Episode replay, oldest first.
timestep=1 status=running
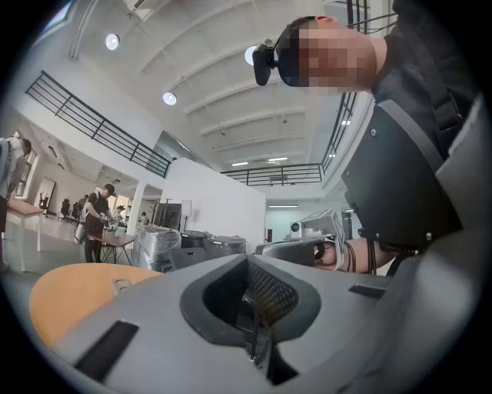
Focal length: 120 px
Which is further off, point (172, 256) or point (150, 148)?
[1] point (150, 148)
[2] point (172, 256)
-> [1]
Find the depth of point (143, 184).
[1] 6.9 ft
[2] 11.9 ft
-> [2]
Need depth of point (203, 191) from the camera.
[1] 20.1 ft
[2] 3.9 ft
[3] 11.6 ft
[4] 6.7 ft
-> [3]
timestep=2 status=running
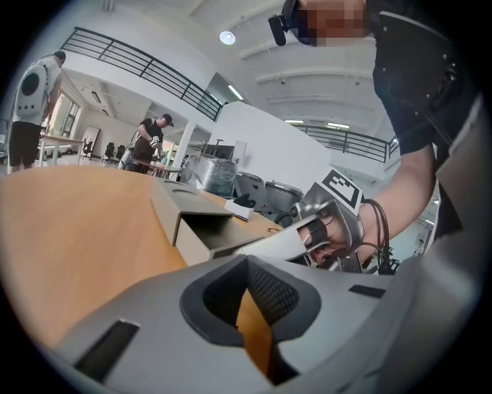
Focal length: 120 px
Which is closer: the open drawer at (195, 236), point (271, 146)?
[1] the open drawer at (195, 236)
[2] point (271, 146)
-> [1]
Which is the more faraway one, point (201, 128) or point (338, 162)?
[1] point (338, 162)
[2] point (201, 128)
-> [2]
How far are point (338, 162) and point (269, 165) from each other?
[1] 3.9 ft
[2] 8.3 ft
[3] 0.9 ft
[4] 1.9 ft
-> [2]
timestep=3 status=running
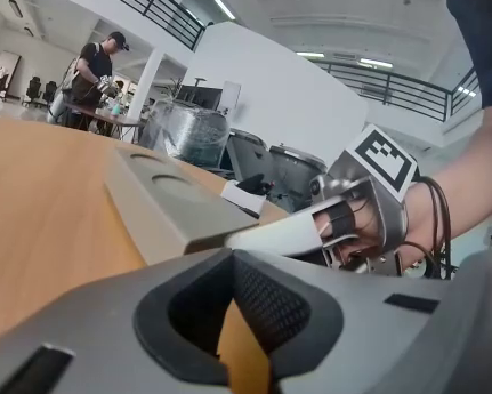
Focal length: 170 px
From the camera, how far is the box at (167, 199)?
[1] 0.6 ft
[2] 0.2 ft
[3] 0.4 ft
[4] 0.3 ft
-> [1]
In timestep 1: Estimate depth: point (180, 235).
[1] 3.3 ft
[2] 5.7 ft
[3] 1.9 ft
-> [2]
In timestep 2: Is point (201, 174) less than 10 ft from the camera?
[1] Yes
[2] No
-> [1]
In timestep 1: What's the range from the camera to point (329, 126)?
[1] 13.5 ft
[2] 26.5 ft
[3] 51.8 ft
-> [1]
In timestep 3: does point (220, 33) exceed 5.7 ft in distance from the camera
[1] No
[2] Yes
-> [2]
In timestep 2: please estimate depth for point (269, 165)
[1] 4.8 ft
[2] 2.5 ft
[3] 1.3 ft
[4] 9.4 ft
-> [4]
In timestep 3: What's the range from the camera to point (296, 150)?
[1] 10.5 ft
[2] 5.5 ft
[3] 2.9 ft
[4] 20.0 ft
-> [2]
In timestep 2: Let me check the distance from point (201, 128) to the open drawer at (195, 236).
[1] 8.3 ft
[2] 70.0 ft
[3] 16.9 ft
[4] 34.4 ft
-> [3]
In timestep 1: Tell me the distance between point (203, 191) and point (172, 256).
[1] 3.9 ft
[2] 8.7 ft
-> [2]
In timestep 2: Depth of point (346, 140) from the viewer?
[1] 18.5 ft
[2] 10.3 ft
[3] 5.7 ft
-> [2]
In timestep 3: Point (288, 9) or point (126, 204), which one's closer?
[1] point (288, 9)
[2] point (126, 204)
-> [2]
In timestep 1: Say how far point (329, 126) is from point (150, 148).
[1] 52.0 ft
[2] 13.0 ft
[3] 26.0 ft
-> [3]
